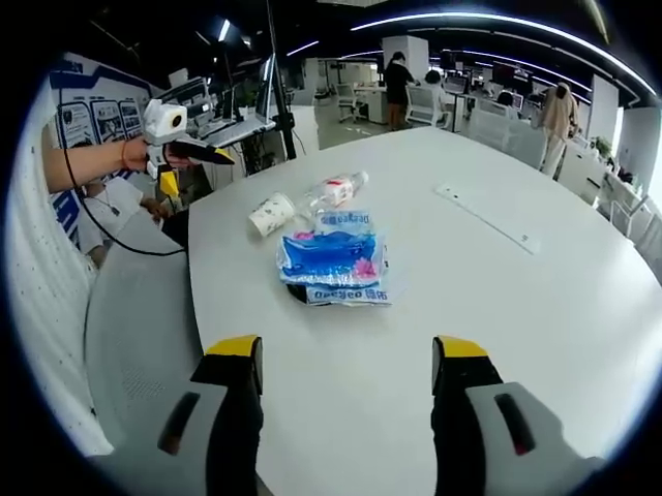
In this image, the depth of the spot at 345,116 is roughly 427.3 cm.
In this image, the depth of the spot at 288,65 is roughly 376.4 cm.
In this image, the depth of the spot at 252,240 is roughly 41.6 cm.
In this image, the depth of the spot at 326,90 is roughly 439.7 cm.
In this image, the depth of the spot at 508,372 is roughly 18.3 cm.
